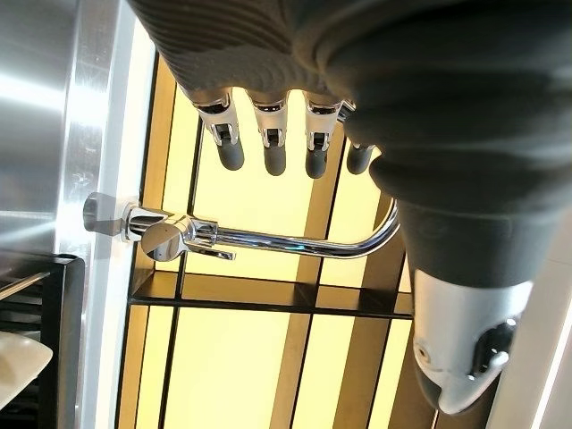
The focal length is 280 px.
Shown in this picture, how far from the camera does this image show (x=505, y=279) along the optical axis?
0.213 ft

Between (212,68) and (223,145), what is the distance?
0.093 m

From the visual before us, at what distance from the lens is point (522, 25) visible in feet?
0.134

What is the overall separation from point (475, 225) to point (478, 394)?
0.062 meters

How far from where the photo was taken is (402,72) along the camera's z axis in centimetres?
5.1

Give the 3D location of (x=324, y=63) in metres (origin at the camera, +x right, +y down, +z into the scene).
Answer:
(0.007, -0.036, 0.059)

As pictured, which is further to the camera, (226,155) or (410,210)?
(226,155)

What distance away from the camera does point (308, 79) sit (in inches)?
3.14

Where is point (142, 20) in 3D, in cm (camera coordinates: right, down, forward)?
(-3.7, -5.2, 6.9)

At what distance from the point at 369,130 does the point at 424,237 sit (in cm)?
3.0

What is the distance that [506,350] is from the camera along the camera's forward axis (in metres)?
0.077

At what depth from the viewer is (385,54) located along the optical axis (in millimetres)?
50

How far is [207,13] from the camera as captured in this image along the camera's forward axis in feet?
0.203

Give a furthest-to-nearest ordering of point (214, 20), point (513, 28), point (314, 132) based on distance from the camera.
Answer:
point (314, 132) → point (214, 20) → point (513, 28)

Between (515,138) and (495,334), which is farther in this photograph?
(495,334)

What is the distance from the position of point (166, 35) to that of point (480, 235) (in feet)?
0.294

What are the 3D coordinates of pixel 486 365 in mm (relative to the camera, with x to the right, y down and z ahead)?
(54, 38, 78)

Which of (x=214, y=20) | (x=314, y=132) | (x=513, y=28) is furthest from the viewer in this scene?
(x=314, y=132)

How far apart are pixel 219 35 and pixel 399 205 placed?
2.39 inches

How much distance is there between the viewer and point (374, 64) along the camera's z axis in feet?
0.172

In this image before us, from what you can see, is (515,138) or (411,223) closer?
(515,138)

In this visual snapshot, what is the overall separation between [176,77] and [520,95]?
91 mm

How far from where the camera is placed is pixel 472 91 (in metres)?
0.048
